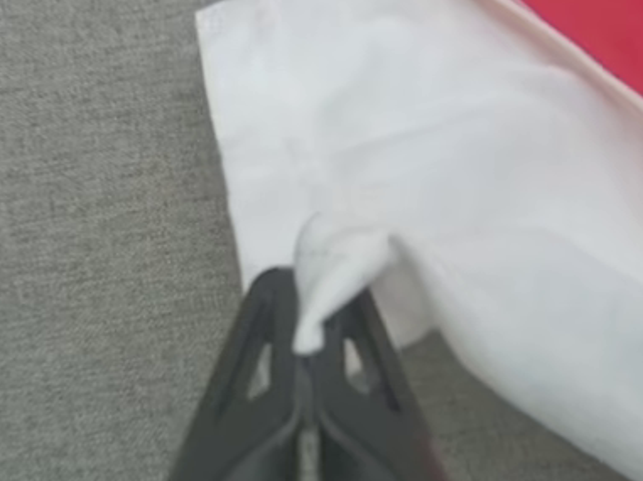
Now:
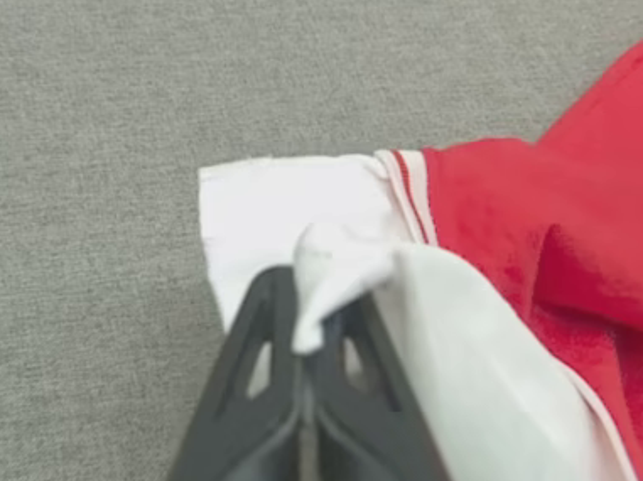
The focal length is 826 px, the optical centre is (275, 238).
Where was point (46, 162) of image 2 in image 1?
out of view
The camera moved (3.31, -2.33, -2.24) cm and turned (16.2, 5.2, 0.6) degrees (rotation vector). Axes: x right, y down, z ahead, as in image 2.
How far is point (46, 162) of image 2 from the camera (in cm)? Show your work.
In image 1: out of view, so can't triangulate
Depth: about 24.7 cm
